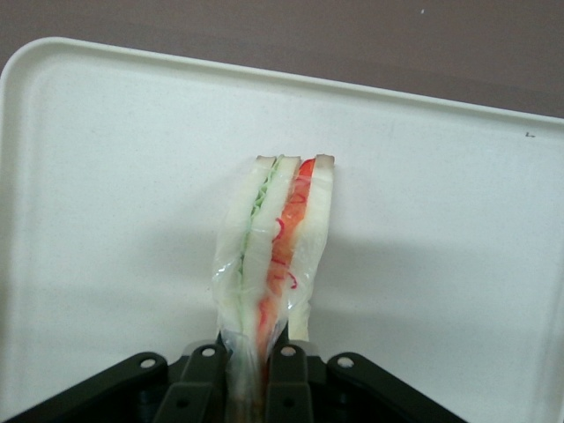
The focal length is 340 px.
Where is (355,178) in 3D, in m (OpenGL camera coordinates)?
(0.046, 0.024, -0.219)

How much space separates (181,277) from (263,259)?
3.88 inches

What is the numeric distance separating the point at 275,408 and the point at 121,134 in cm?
18.7

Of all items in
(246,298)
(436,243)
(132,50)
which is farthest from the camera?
(436,243)

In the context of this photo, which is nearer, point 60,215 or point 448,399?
point 60,215

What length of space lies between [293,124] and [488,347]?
20.2 centimetres

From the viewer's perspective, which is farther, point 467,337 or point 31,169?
point 467,337

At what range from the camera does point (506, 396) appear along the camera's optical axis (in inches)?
9.40

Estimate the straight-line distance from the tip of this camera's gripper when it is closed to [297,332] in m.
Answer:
0.034

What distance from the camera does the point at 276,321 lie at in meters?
0.130

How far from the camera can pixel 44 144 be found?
0.208m

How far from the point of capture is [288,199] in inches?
6.48

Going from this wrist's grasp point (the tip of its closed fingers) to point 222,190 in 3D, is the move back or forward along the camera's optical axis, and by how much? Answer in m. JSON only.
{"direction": "forward", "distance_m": 0.053}

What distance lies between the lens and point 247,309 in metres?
0.131

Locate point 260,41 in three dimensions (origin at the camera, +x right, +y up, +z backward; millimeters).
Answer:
(-15, 108, -211)

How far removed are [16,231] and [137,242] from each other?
74mm

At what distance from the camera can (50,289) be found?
0.709 ft

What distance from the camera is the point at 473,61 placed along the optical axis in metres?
0.217

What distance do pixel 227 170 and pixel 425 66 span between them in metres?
0.142

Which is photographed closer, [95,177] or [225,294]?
[225,294]

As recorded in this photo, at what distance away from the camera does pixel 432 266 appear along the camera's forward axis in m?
0.227

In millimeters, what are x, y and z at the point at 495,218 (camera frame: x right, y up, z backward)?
(141, -1, -227)

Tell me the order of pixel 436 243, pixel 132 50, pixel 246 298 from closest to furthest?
pixel 246 298 → pixel 132 50 → pixel 436 243

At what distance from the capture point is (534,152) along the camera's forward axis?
0.735ft

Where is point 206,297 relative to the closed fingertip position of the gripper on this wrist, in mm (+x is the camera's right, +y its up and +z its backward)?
(-38, 0, -58)

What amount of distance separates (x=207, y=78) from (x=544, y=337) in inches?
11.19

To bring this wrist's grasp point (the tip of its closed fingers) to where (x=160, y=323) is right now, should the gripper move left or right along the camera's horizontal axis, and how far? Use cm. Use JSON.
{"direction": "left", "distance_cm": 6.8}
